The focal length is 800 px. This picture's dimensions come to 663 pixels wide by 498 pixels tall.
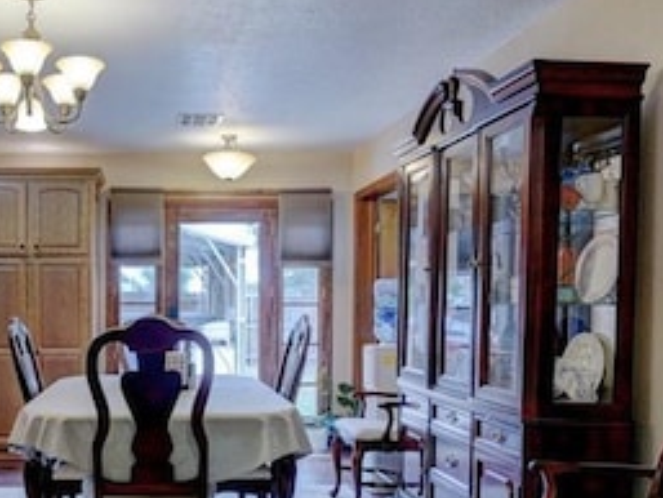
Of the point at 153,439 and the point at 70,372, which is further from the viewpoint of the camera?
the point at 70,372

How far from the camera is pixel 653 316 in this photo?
3148 millimetres

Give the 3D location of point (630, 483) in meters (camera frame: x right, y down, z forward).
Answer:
(1.03, 0.85, 3.07)

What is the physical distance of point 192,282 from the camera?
6684 mm

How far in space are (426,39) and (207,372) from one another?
2.26 meters

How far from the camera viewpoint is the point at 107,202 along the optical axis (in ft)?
20.9

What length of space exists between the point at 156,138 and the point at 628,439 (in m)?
4.00

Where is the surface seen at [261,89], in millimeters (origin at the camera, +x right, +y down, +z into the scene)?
(-441, -931, 4841)

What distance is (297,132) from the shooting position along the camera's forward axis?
20.0ft

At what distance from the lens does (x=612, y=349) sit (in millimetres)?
3111

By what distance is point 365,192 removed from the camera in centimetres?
671

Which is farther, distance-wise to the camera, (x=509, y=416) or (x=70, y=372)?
(x=70, y=372)

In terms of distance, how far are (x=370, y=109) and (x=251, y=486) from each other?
10.0ft

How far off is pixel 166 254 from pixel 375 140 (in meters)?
1.88

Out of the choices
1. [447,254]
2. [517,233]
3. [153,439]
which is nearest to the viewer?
[153,439]

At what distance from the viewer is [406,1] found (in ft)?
12.0

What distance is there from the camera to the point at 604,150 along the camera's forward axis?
321 centimetres

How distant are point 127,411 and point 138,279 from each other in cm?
383

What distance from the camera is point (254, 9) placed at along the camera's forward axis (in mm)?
3573

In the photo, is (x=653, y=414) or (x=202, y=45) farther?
(x=202, y=45)

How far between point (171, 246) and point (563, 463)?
4380 mm

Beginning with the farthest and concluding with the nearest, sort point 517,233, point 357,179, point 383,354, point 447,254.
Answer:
point 357,179 > point 383,354 > point 447,254 > point 517,233

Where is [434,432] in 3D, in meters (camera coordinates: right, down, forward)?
(0.45, 0.86, 3.81)
